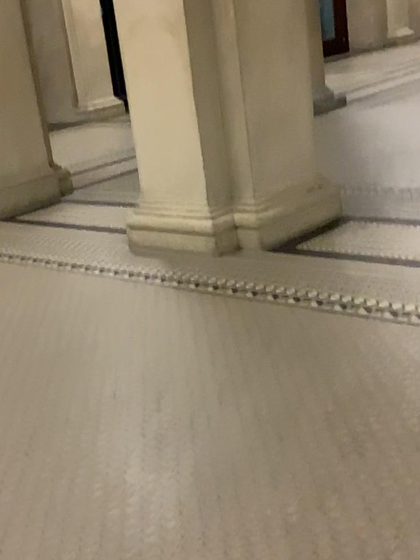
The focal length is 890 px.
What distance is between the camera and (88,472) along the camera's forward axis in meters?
2.80

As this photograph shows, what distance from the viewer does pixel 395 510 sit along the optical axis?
2.40 m

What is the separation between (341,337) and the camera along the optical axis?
12.0ft

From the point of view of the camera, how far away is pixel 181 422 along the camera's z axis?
307 cm

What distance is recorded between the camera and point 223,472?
106 inches

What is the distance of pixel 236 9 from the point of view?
4.86 metres

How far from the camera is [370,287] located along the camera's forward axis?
4177 millimetres

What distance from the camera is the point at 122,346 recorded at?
3826mm

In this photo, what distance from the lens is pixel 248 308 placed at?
4152mm
